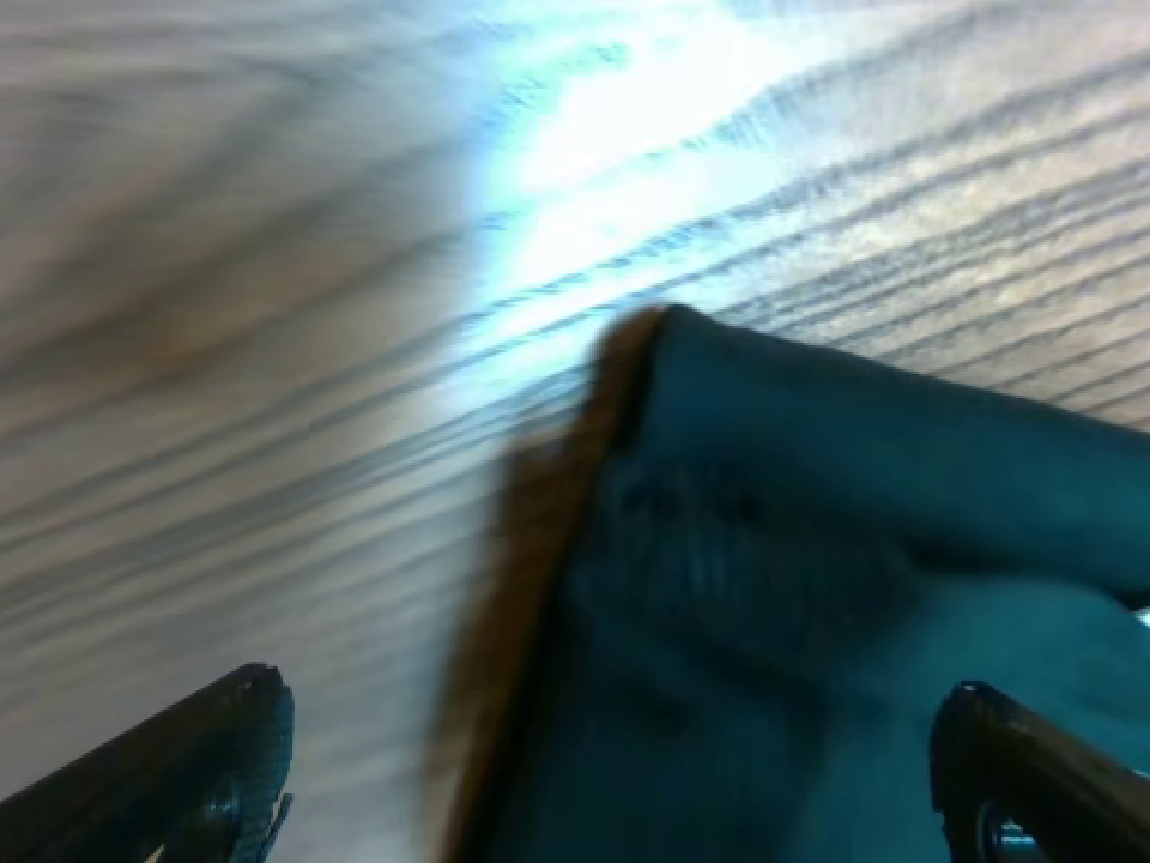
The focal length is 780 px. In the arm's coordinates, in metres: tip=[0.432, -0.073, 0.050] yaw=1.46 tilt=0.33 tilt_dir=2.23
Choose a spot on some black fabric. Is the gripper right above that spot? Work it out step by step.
Black fabric: pixel (873, 535)
Spot straight below the gripper: (536, 533)
Gap right in the picture ≈ 0.073 m
Gap up in the picture ≈ -0.005 m
Picture right, in the arm's axes = (cos(yaw), sin(yaw)) = (cos(1.46), sin(1.46)) = (0.111, 0.994)
Picture up, in the arm's axes = (-sin(yaw), cos(yaw)) = (-0.994, 0.111)
Move = gap right × picture right + gap up × picture up = 0.073 × (0.111, 0.994) + (-0.005) × (-0.994, 0.111) = (0.013, 0.072) m
New position = tip + move = (0.432, -0.073) + (0.013, 0.072) = (0.445, -0.001) m
Distance to move = √(0.013² + 0.072²) = 0.073 m
Lined up (within 0.02 m)? 0.073 ≥ 0.02, so no
